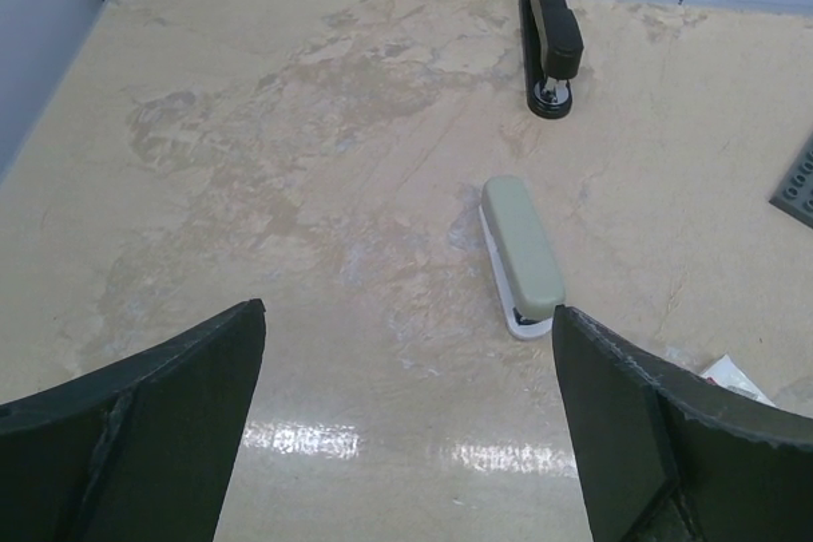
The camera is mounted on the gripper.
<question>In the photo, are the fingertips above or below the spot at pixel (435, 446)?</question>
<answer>above</answer>
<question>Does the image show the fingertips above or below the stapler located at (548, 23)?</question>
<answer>below</answer>
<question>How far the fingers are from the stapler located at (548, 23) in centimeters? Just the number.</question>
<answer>33.1</answer>
